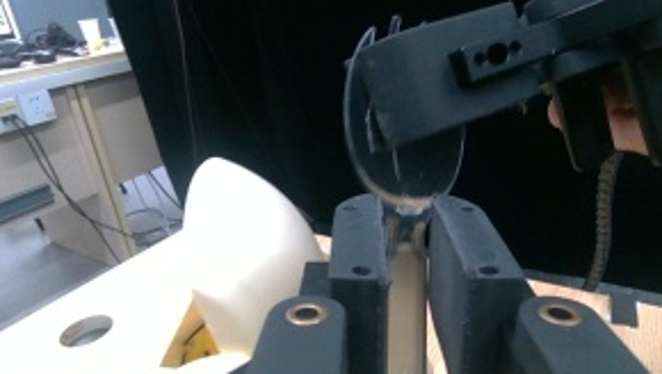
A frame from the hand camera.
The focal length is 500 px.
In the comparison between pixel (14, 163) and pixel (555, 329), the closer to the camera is pixel (555, 329).
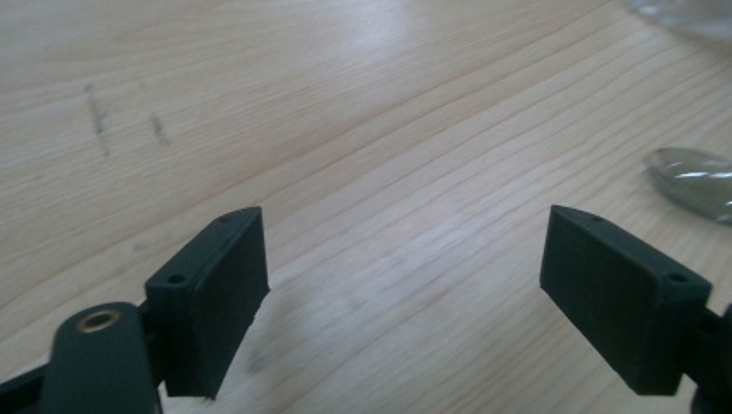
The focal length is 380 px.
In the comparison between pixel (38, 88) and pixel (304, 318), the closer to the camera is pixel (304, 318).
